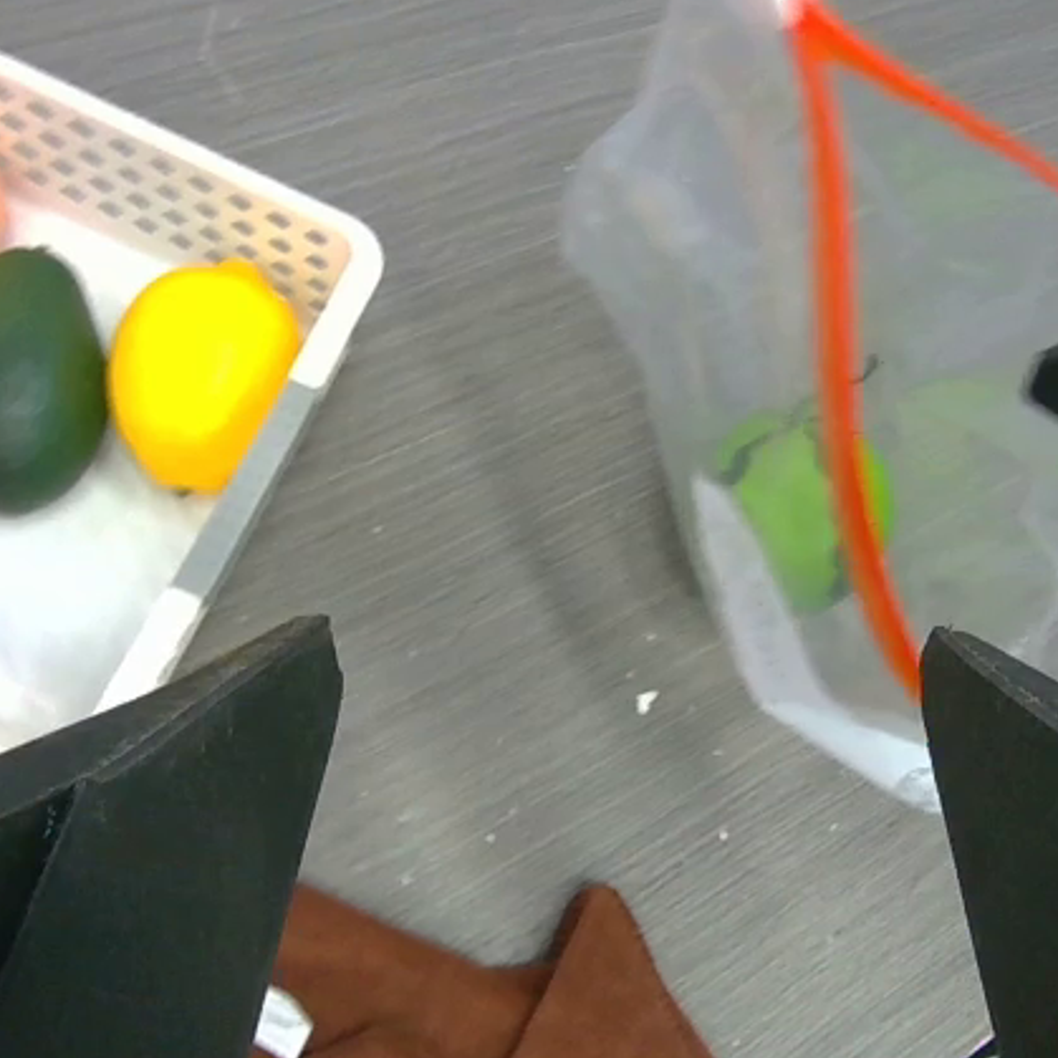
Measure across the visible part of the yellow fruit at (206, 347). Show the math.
True size: about 8.3 cm
Edge pixels: (140, 461), (254, 265)
Size in pixels = sqrt((254 - 140)^2 + (461 - 265)^2) = 227 px
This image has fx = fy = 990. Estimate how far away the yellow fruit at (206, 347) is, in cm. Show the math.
Depth = focal length * true size / size in pixels = 990 * 8.3 / 227 = 36.2 cm
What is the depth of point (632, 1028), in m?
0.347
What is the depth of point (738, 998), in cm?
38.8
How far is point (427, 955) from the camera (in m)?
0.352
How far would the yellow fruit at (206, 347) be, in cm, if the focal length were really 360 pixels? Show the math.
Depth = focal length * true size / size in pixels = 360 * 8.3 / 227 = 13.2 cm
